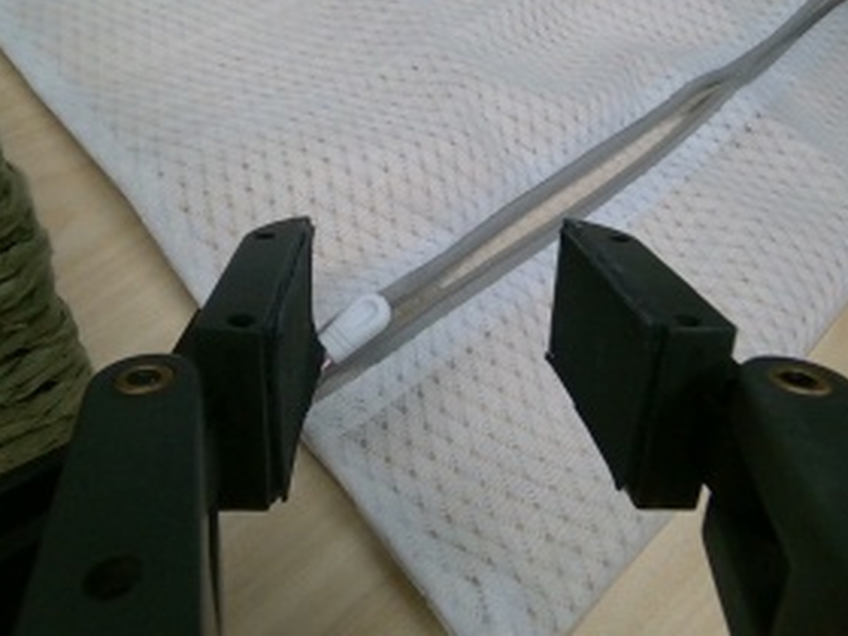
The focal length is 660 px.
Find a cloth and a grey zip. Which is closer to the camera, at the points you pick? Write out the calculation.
Cloth: pixel (352, 68), depth: about 23.3 cm
Grey zip: pixel (428, 295), depth: about 18.6 cm
Depths: 18.6 < 23.3
Closer to the camera: grey zip
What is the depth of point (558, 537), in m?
0.155
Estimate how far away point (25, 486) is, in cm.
6.7
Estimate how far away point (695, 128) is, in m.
0.241
